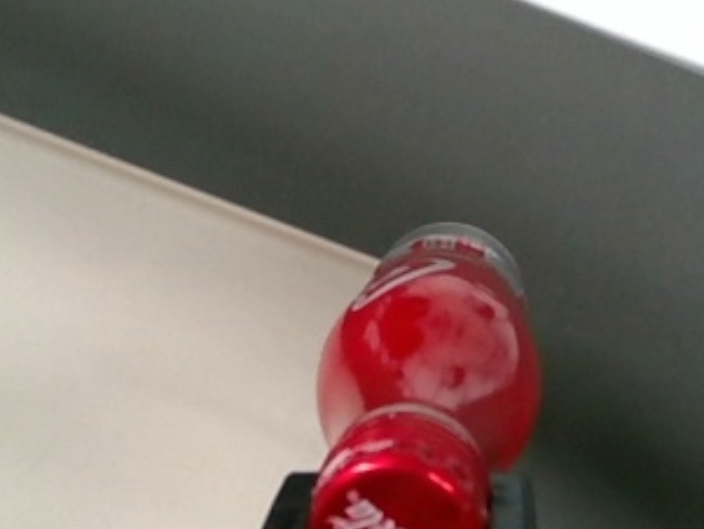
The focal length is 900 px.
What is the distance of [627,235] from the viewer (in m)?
0.417

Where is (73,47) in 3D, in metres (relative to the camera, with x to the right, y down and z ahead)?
(-0.139, -0.110, 0.467)

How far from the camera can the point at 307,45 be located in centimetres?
45.1

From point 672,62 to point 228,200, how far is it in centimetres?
22.8

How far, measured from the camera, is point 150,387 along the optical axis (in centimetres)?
43.7

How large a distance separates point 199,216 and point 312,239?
0.056 metres

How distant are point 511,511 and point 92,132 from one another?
0.373 metres

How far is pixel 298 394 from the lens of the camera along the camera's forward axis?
0.428m

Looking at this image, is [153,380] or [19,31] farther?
[19,31]

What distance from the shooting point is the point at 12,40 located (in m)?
0.471

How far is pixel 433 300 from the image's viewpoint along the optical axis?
184 mm

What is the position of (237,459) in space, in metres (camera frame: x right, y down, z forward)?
(-0.051, 0.089, 0.427)

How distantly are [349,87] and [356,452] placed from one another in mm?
332

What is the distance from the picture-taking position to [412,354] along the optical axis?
0.572 feet

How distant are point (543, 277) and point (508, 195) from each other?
4.3 cm

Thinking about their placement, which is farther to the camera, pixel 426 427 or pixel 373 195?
pixel 373 195

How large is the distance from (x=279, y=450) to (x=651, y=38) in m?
0.270

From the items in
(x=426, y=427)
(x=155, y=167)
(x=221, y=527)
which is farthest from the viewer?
(x=155, y=167)

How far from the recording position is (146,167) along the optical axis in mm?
453

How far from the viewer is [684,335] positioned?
1.335 feet

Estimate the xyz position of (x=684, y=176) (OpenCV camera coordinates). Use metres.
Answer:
(0.159, -0.042, 0.417)

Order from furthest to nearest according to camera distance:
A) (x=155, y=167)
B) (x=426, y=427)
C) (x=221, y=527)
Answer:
(x=155, y=167)
(x=221, y=527)
(x=426, y=427)
